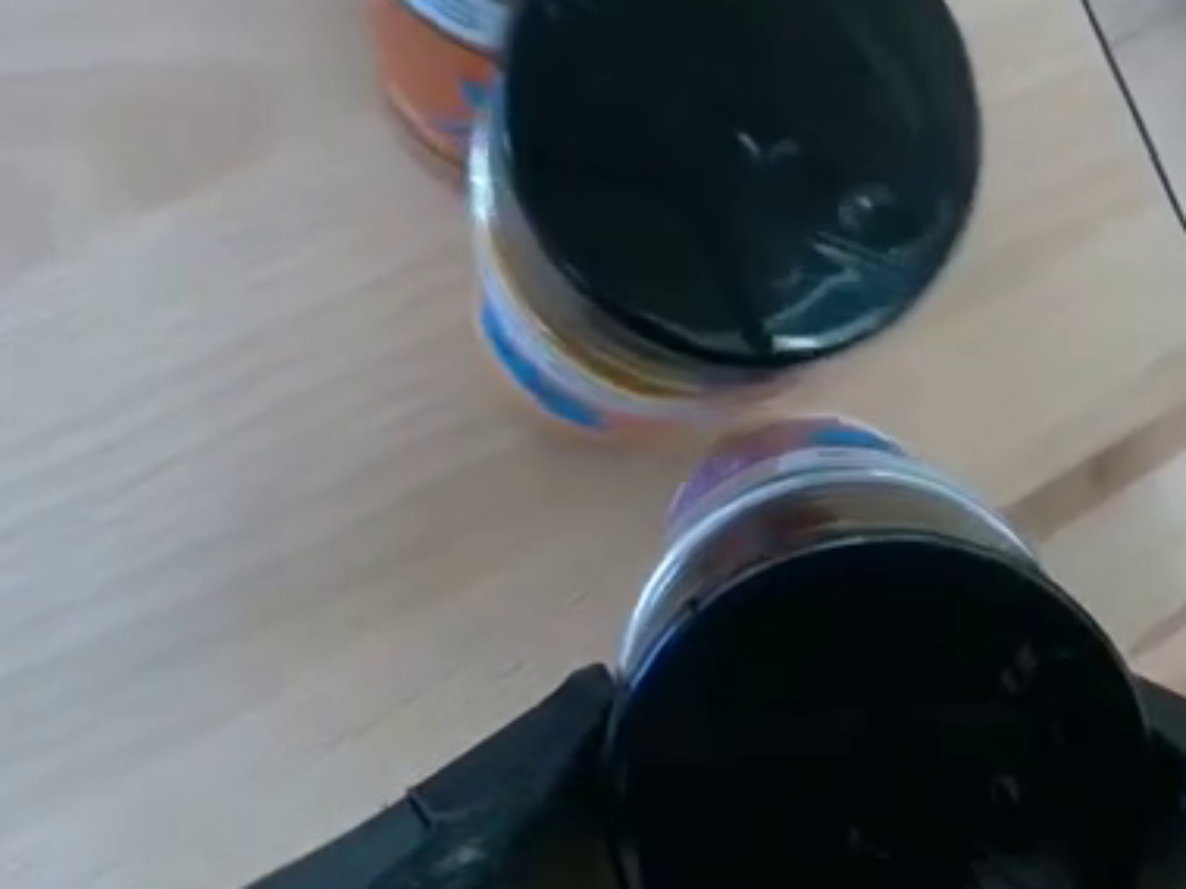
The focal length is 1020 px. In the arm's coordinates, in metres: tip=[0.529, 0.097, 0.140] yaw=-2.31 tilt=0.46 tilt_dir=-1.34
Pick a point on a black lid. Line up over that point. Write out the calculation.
Black lid: at (724, 161)
Where the gripper would land: (839, 704)
Gap right in the image: about -0.017 m
Gap up in the image: about 0.051 m
Image right, in the arm's axes = (cos(yaw), sin(yaw)) = (cos(-2.31), sin(-2.31)) = (-0.674, -0.739)
Image up, in the arm's axes = (-sin(yaw), cos(yaw)) = (0.739, -0.674)
Move = gap right * image right + gap up * image up = -0.017 * (-0.674, -0.739) + 0.051 * (0.739, -0.674) = (0.049, -0.022) m
Goal = tip + move = (0.529, 0.097) + (0.049, -0.022) = (0.578, 0.075) m
Distance to move = sqrt(0.049^2 + (-0.022)^2) = 0.054 m
Lined up before the move (within 0.02 m)? 0.054 >= 0.02, so no
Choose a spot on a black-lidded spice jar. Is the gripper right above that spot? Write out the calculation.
Black-lidded spice jar: at (868, 774)
Where the gripper would land: (839, 704)
Gap right in the image: about -0.006 m (measured in the arm's xy plane; from this camera angle, the point appears right of the landing spot)
Gap up in the image: about -0.002 m
Image right, in the arm's axes = (cos(yaw), sin(yaw)) = (cos(-2.31), sin(-2.31)) = (-0.674, -0.739)
Image up, in the arm's axes = (-sin(yaw), cos(yaw)) = (0.739, -0.674)
Move = gap right * image right + gap up * image up = -0.006 * (-0.674, -0.739) + (-0.002) * (0.739, -0.674) = (0.003, 0.006) m
Goal = tip + move = (0.529, 0.097) + (0.003, 0.006) = (0.532, 0.103) m
Distance to move = sqrt(0.003^2 + 0.006^2) = 0.007 m
Lined up (within 0.02 m)? 0.007 < 0.02, so yes
